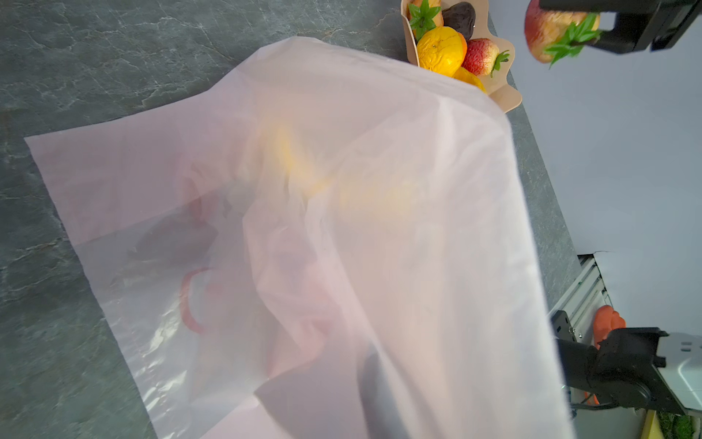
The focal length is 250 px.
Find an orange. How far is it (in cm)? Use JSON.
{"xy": [442, 46], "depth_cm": 32.9}
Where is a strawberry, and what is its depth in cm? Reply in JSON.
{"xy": [483, 58], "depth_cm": 40.7}
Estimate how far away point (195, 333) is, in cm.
20.2
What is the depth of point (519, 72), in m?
0.57
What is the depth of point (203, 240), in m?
0.22
